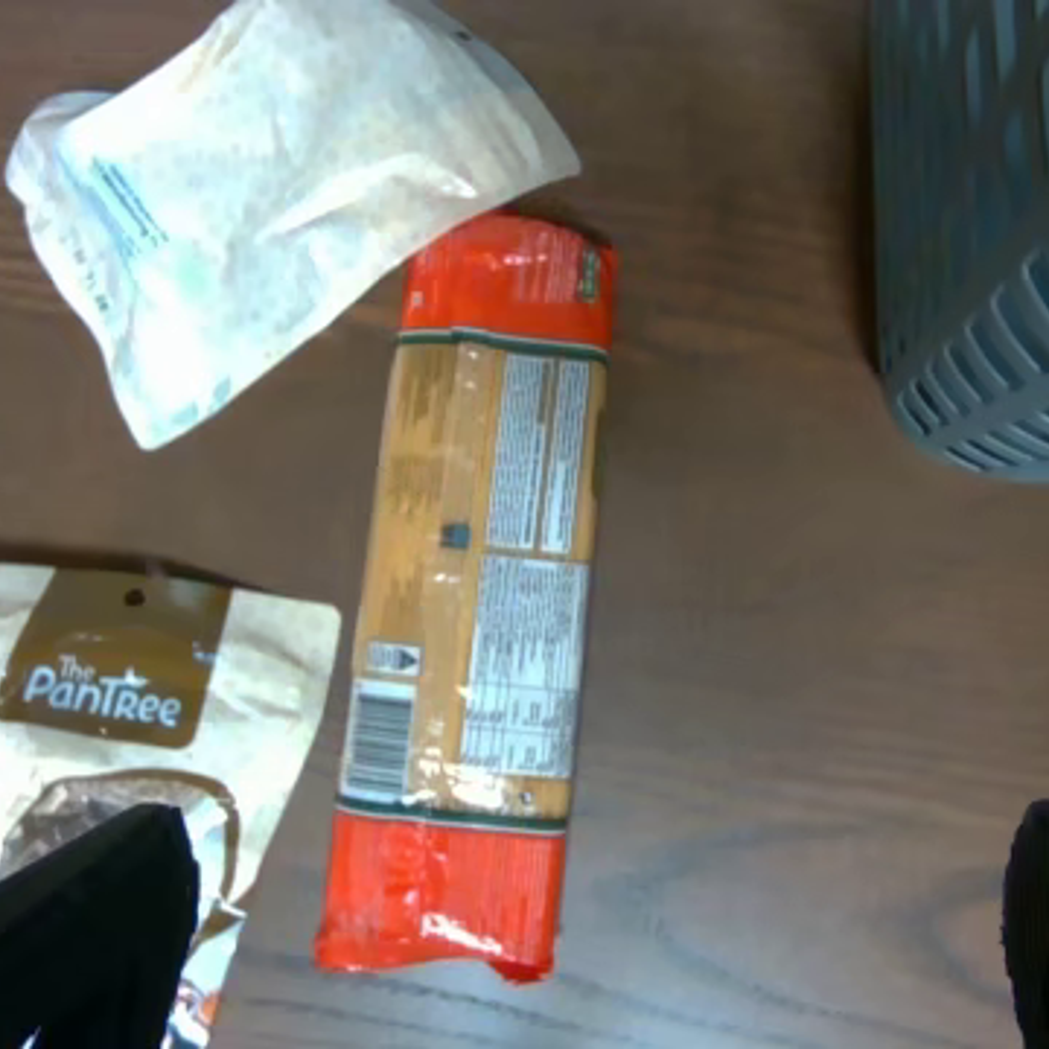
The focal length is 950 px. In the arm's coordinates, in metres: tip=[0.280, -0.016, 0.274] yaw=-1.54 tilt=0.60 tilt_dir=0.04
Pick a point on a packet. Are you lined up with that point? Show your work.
Packet: at (444, 875)
Spot straight below the gripper: (570, 713)
Error right in the picture ~ -0.045 m
Error up in the picture ~ -0.058 m
Picture right, in the arm's axes = (cos(yaw), sin(yaw)) = (cos(-1.54), sin(-1.54)) = (0.031, -1.000)
Picture up, in the arm's axes = (-sin(yaw), cos(yaw)) = (1.000, 0.031)
Move = error right * picture right + error up * picture up = -0.045 * (0.031, -1.000) + (-0.058) * (1.000, 0.031) = (-0.059, 0.043) m
New position = tip + move = (0.280, -0.016) + (-0.059, 0.043) = (0.221, 0.027) m
Length of the move = sqrt((-0.059)**2 + 0.043**2) = 0.073 m
Lined up (within 0.02 m)? 0.073 >= 0.02, so no
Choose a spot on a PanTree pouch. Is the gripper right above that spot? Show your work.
PanTree pouch: at (120, 686)
Spot straight below the gripper: (570, 713)
Error right in the picture ~ -0.166 m
Error up in the picture ~ 0.008 m
Picture right, in the arm's axes = (cos(yaw), sin(yaw)) = (cos(-1.54), sin(-1.54)) = (0.031, -1.000)
Picture up, in the arm's axes = (-sin(yaw), cos(yaw)) = (1.000, 0.031)
Move = error right * picture right + error up * picture up = -0.166 * (0.031, -1.000) + 0.008 * (1.000, 0.031) = (0.003, 0.166) m
New position = tip + move = (0.280, -0.016) + (0.003, 0.166) = (0.283, 0.150) m
Length of the move = sqrt(0.003**2 + 0.166**2) = 0.166 m
Lined up (within 0.02 m)? 0.166 >= 0.02, so no
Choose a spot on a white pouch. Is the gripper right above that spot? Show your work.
White pouch: at (231, 190)
Spot straight below the gripper: (570, 713)
Error right in the picture ~ -0.134 m
Error up in the picture ~ 0.198 m
Picture right, in the arm's axes = (cos(yaw), sin(yaw)) = (cos(-1.54), sin(-1.54)) = (0.031, -1.000)
Picture up, in the arm's axes = (-sin(yaw), cos(yaw)) = (1.000, 0.031)
Move = error right * picture right + error up * picture up = -0.134 * (0.031, -1.000) + 0.198 * (1.000, 0.031) = (0.194, 0.140) m
New position = tip + move = (0.280, -0.016) + (0.194, 0.140) = (0.474, 0.124) m
Length of the move = sqrt(0.194**2 + 0.140**2) = 0.239 m
Lined up (within 0.02 m)? 0.239 >= 0.02, so no
